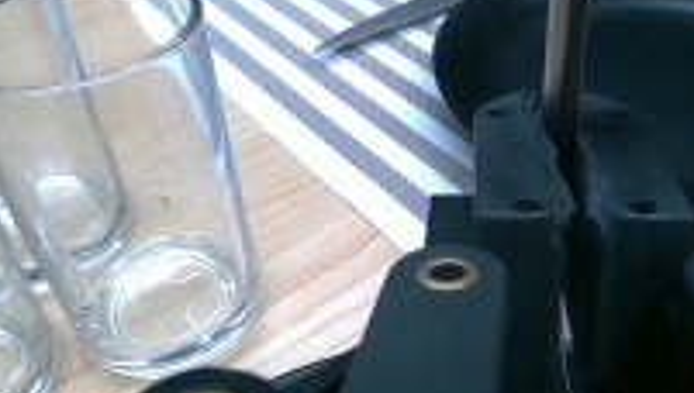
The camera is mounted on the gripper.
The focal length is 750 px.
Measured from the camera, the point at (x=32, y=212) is 8.0 in away.
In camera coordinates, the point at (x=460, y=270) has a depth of 2.9 in.
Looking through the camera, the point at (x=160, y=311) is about 9.1 in away.
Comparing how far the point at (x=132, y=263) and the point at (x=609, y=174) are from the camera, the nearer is the point at (x=609, y=174).
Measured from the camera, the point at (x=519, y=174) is 3.5 in away.
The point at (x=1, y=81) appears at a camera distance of 8.7 in.
